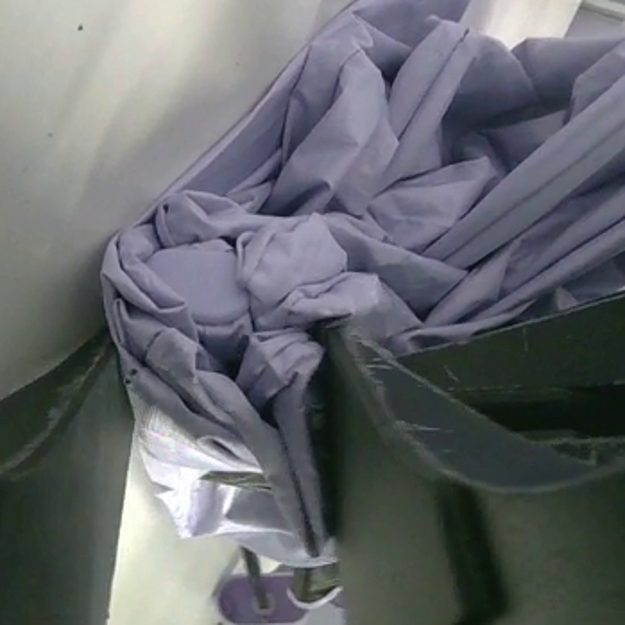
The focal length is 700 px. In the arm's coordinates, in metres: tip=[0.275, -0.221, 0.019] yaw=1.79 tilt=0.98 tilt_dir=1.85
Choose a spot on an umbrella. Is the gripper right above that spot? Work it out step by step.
Umbrella: at (441, 171)
Spot straight below the gripper: (221, 320)
Error right in the picture ≈ 0.087 m
Error up in the picture ≈ -0.014 m, ignoring height (the point only appears above the landing spot because of the viewpoint)
Picture right, in the arm's axes = (cos(yaw), sin(yaw)) = (cos(1.79), sin(1.79)) = (-0.217, 0.976)
Picture up, in the arm's axes = (-sin(yaw), cos(yaw)) = (-0.976, -0.217)
Move = error right × picture right + error up × picture up = 0.087 × (-0.217, 0.976) + (-0.014) × (-0.976, -0.217) = (-0.005, 0.088) m
New position = tip + move = (0.275, -0.221) + (-0.005, 0.088) = (0.270, -0.133) m
Length of the move = √((-0.005)² + 0.088²) = 0.088 m
Lined up (within 0.02 m)? 0.088 ≥ 0.02, so no
